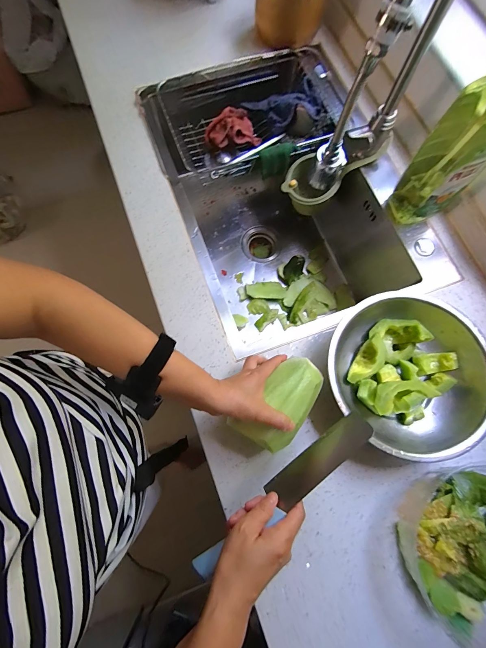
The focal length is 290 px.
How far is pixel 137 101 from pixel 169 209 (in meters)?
0.259

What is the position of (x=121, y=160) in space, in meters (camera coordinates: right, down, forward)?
(-0.246, -0.323, 0.602)

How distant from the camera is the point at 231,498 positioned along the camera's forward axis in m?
0.425

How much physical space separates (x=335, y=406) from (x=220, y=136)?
1.967 feet

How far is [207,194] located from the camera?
860 millimetres

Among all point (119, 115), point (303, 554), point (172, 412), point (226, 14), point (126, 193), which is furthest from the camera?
point (172, 412)

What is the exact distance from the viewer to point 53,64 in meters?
1.330

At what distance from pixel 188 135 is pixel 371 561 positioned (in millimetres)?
898

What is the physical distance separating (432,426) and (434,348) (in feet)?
0.429

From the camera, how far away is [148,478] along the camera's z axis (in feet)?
1.263

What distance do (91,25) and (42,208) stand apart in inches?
40.49

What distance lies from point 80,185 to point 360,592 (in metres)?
1.794

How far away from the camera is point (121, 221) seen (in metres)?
1.554

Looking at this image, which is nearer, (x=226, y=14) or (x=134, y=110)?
(x=134, y=110)

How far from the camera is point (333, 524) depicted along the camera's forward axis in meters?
0.428

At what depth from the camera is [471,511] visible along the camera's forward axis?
0.417m

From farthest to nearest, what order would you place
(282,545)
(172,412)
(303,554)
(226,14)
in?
(172,412)
(226,14)
(303,554)
(282,545)

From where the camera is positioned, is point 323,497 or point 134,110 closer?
point 323,497

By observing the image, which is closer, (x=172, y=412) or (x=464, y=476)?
(x=464, y=476)

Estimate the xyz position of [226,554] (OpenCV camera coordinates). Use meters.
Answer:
(-0.017, 0.234, 0.281)

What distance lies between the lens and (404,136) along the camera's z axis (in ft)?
2.080

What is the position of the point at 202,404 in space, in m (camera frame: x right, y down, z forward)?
(-0.049, 0.098, 0.344)

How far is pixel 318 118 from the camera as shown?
0.667m
